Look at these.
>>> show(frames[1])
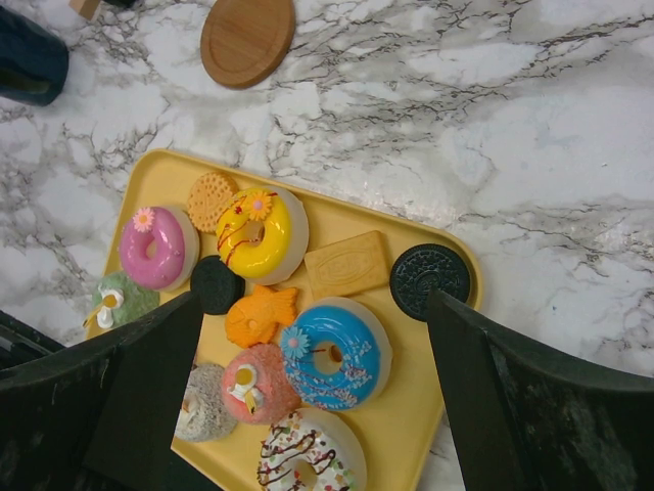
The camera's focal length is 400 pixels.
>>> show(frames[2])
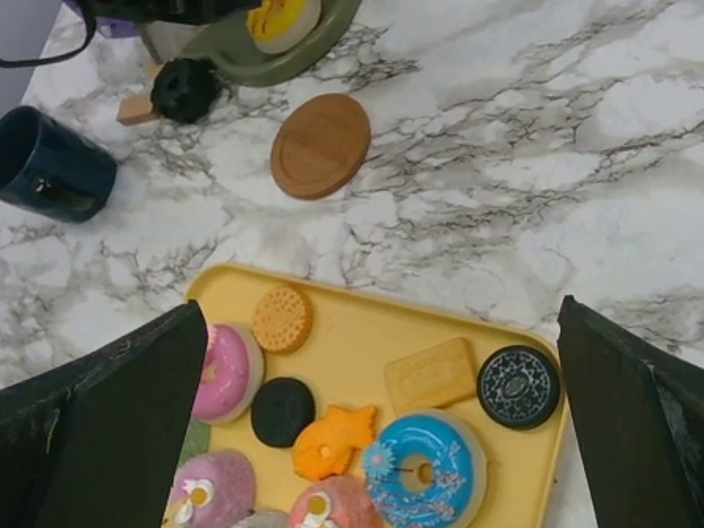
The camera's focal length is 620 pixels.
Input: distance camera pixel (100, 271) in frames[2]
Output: approximately 0.586 m
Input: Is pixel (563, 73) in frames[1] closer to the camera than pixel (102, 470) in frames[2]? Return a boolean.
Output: false
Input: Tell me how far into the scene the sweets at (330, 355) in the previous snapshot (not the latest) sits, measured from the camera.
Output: approximately 0.253 m
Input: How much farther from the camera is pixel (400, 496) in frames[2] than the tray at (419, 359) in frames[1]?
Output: 0.093 m
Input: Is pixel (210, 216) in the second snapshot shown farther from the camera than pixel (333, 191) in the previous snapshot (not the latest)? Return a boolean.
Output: true
